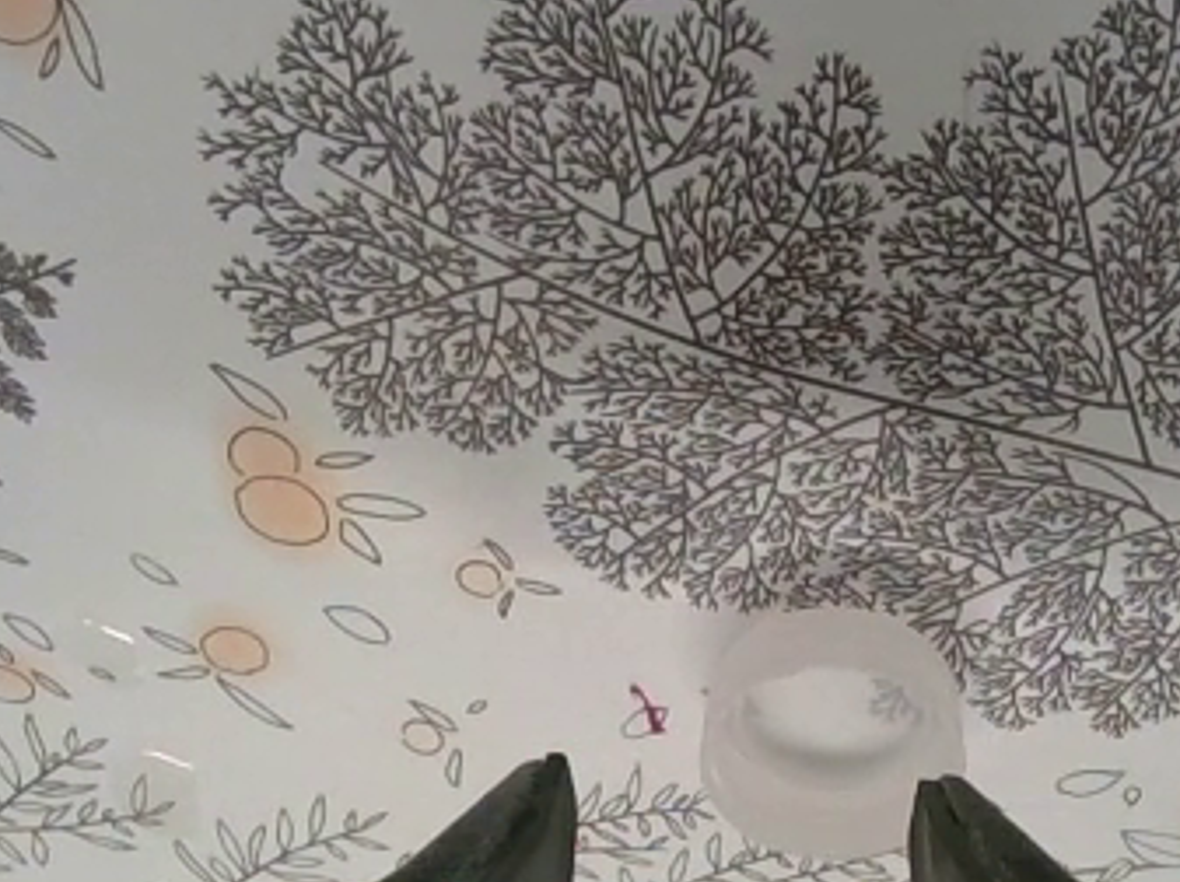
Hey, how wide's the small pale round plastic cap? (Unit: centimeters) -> Approximately 3.3 cm
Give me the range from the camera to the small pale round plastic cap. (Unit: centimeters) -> Approximately 17.9 cm
